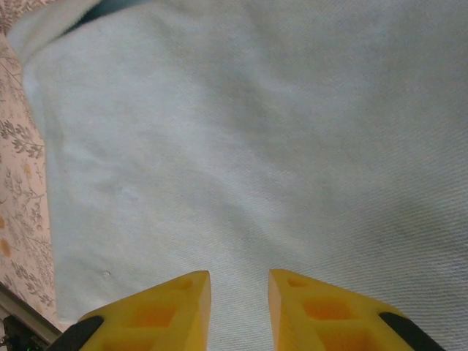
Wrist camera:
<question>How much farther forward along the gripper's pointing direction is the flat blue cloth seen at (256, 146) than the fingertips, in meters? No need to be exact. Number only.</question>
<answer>0.07</answer>
